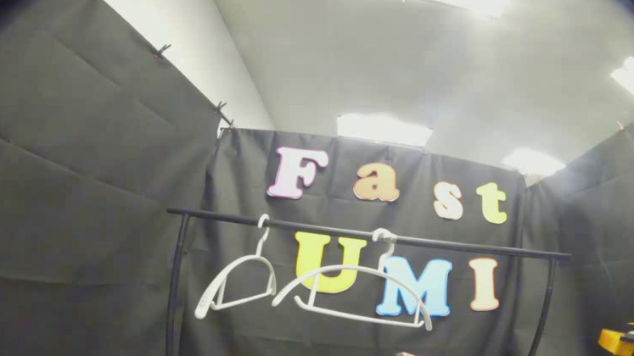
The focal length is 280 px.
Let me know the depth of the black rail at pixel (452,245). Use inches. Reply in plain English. The camera is separated from the black rail at pixel (452,245) by 19.9 in.
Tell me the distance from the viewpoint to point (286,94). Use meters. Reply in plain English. Point (286,94) has a depth from the camera of 3.137 m.
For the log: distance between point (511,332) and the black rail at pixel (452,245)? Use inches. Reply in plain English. The vector from point (511,332) to the black rail at pixel (452,245) has a length of 40.7 in.
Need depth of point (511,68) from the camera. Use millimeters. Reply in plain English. The camera is separated from point (511,68) by 1847 mm.
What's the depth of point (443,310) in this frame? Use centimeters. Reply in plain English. Looking through the camera, point (443,310) is about 101.0 cm away.
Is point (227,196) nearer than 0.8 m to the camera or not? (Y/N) N
